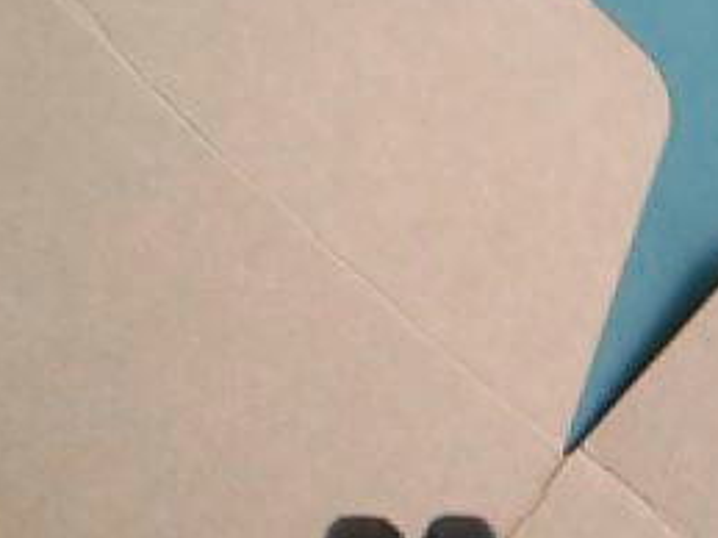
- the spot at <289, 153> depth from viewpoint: 0.326 m
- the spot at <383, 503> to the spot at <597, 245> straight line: 0.086 m
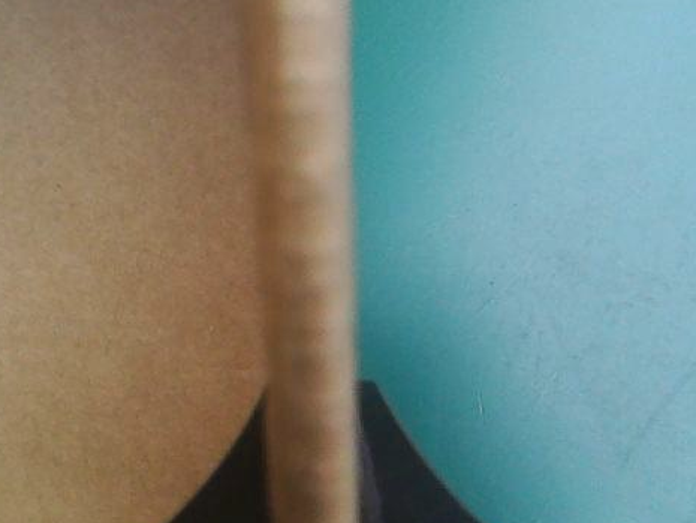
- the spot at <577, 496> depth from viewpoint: 0.323 m
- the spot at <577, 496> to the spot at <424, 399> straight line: 0.074 m
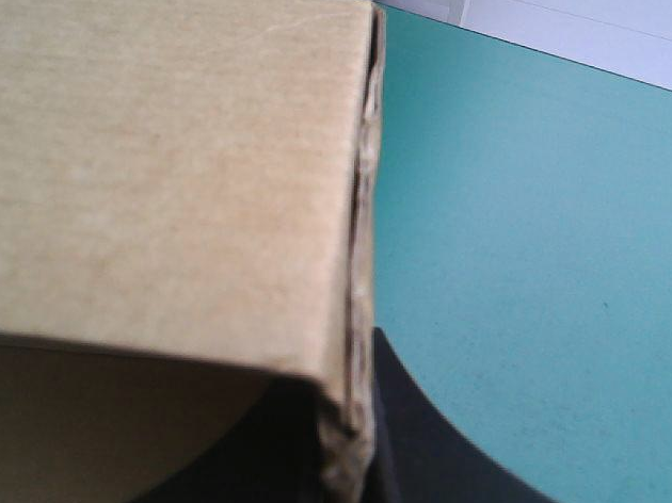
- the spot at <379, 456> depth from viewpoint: 0.073 m
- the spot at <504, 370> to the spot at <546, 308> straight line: 0.043 m
